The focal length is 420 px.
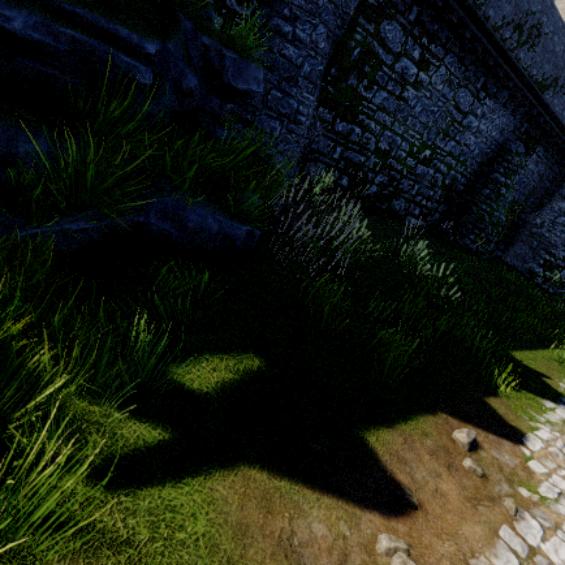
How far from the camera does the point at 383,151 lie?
14.9 meters

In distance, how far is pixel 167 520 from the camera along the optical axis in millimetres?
2872

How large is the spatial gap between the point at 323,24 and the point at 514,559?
1120cm

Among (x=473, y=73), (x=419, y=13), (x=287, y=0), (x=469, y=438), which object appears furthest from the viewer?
(x=473, y=73)

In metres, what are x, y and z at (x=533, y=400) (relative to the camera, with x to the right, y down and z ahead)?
(4.41, 2.03, 7.09)

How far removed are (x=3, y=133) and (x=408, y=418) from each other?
16.4ft

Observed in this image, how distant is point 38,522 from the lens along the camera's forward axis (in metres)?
2.42

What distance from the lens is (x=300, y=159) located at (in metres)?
13.4

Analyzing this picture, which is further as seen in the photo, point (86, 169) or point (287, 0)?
point (287, 0)

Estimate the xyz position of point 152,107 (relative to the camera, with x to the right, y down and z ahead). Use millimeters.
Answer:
(-1563, -2177, 5124)

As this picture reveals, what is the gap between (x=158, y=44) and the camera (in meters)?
4.95

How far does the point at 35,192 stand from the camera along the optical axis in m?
3.91

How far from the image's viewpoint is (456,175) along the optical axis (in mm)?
17873

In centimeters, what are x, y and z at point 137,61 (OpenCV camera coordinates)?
(-158, -246, 457)

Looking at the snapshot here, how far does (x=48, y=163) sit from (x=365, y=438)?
4071 millimetres

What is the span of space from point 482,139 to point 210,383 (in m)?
18.1

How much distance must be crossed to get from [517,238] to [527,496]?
23.2 metres

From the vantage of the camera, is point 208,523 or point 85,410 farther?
point 85,410

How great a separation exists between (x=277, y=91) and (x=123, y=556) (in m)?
9.85

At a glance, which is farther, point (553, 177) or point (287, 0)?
point (553, 177)

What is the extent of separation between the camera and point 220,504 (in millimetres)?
3120

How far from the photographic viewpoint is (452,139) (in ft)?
53.5

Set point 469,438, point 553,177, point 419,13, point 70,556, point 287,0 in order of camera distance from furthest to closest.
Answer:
point 553,177
point 419,13
point 287,0
point 469,438
point 70,556
